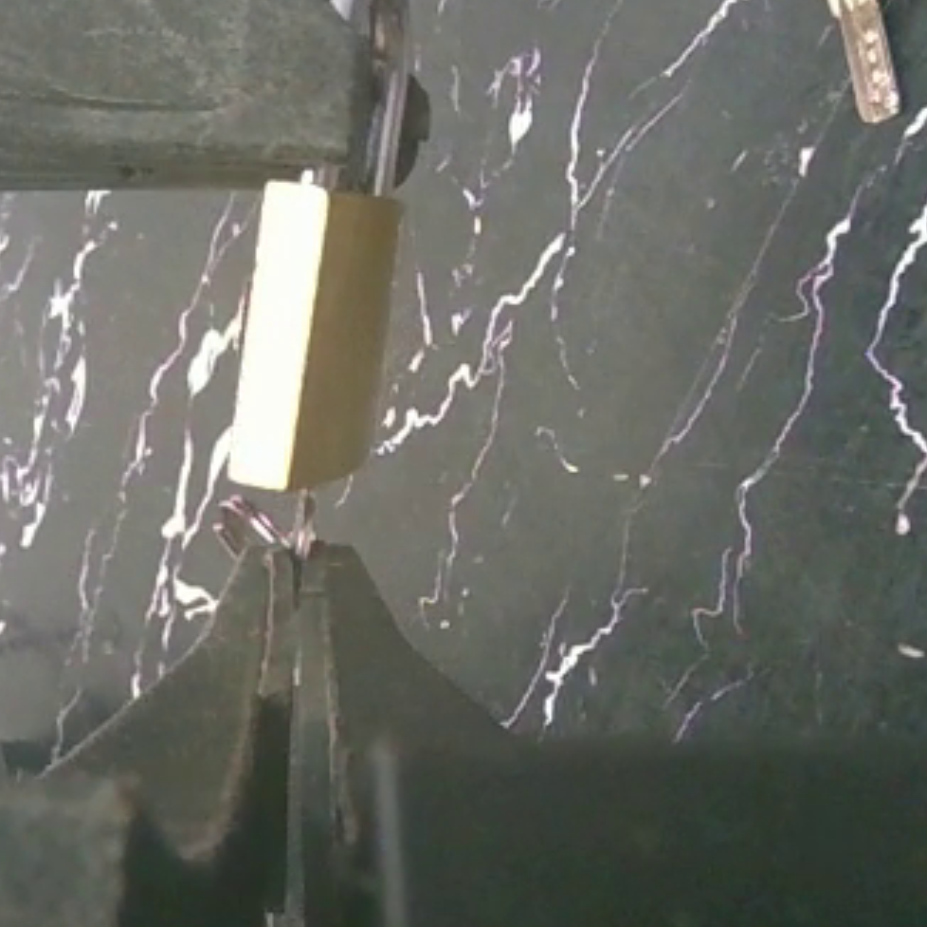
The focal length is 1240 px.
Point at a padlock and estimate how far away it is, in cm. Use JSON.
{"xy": [331, 231], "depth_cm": 11.9}
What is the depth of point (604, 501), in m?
0.221
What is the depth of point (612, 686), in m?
0.215
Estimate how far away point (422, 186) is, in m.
0.274
